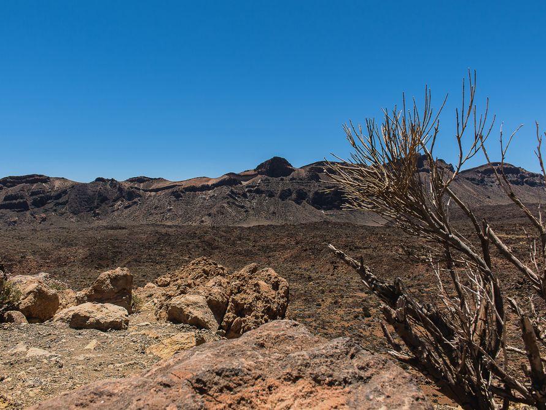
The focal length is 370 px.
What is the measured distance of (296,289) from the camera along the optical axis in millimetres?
18797

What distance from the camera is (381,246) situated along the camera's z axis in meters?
29.3

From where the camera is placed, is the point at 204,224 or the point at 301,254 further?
the point at 204,224

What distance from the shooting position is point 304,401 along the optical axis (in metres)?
2.02

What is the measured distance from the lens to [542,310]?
12.3 m

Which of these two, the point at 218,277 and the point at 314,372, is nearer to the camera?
the point at 314,372

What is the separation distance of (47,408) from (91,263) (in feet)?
98.7

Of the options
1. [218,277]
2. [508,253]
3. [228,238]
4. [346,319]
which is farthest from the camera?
[228,238]

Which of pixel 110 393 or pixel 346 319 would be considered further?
pixel 346 319

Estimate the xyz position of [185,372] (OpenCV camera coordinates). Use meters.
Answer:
(-0.51, 0.97, 2.12)

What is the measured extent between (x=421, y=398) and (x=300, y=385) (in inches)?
26.0

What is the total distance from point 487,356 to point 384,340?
9.10 meters

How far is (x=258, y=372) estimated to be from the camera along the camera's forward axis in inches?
86.3

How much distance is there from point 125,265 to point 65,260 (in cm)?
593

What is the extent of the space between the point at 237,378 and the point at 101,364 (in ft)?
13.0

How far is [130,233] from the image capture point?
48051 millimetres

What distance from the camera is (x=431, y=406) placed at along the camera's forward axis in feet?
6.46

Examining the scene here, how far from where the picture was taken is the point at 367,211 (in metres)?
3.68

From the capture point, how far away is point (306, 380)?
7.06ft

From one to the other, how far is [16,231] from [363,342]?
187ft

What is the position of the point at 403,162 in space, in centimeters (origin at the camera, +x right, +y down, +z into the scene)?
(114, -37, 318)

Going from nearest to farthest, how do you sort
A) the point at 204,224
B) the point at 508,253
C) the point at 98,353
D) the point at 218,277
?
the point at 508,253
the point at 98,353
the point at 218,277
the point at 204,224

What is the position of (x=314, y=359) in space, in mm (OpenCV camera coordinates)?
(257, 949, 2249)
